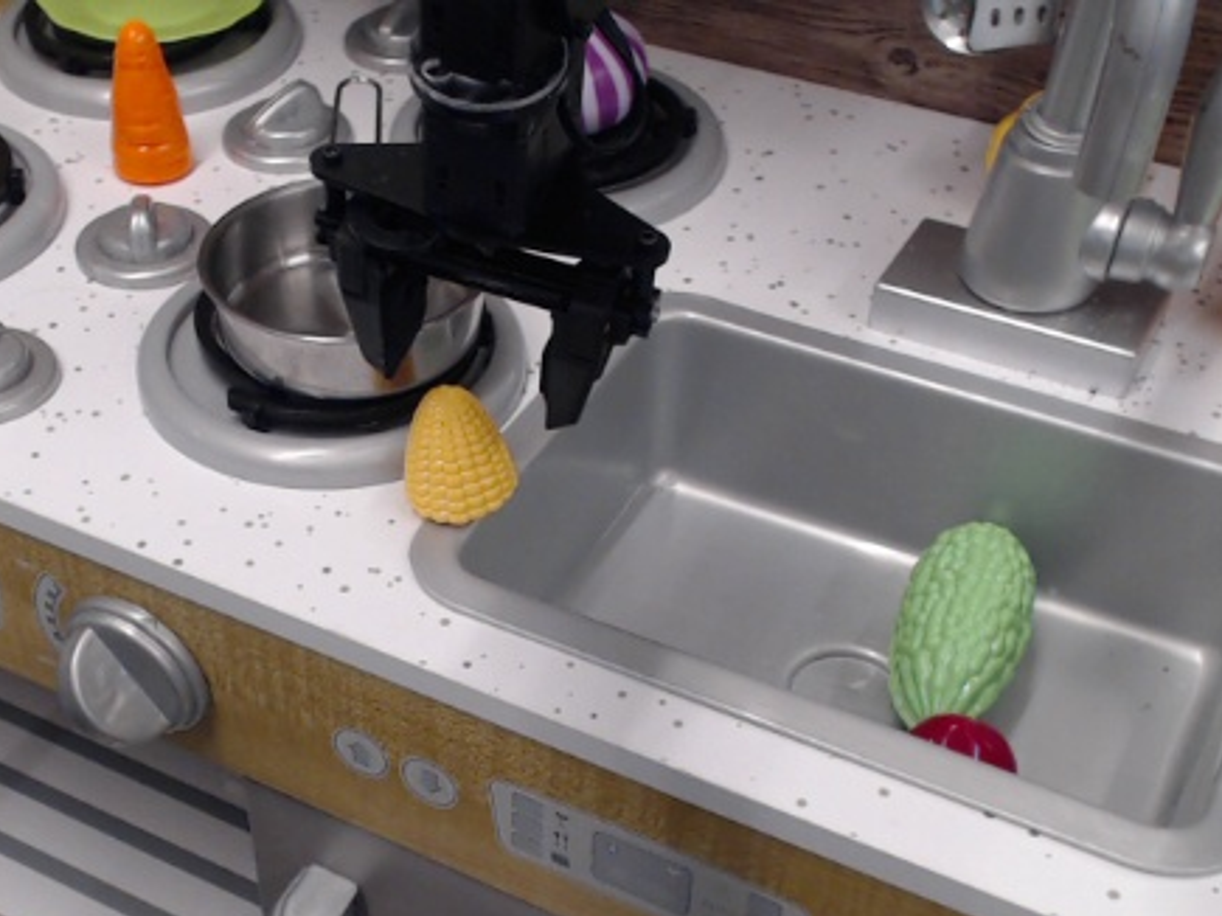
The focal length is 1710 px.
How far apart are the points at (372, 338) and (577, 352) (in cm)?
6.7
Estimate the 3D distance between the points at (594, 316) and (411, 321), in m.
0.080
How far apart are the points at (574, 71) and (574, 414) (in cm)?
9.6
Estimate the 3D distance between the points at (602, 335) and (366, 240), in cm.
7.2
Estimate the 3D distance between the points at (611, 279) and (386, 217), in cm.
6.9
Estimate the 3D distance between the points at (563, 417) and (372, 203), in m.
0.082
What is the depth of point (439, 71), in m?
0.423
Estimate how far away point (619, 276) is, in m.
0.465
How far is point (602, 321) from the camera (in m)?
0.465
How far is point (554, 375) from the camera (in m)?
0.488
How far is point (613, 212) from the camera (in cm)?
46.3
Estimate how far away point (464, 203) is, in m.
0.453
